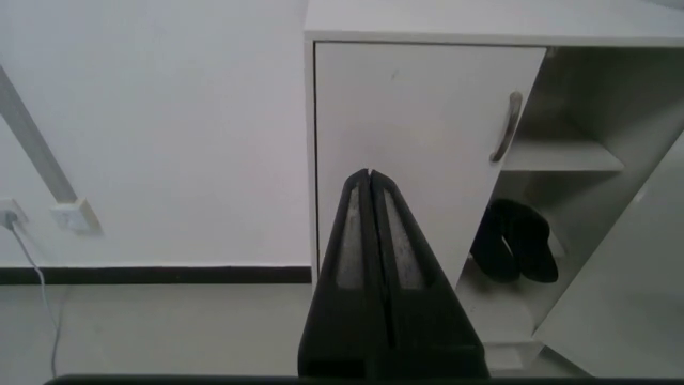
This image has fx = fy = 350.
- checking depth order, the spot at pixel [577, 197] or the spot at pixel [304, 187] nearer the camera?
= spot at pixel [577, 197]
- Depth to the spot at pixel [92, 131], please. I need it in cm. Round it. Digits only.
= 75
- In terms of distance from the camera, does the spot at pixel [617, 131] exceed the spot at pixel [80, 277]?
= No.
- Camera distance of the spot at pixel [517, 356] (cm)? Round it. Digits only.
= 92
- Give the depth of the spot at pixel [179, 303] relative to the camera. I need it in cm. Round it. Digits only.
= 102
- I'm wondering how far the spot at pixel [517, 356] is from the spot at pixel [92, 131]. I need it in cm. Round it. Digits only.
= 116
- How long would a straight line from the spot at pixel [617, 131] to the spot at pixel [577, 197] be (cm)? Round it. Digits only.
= 15
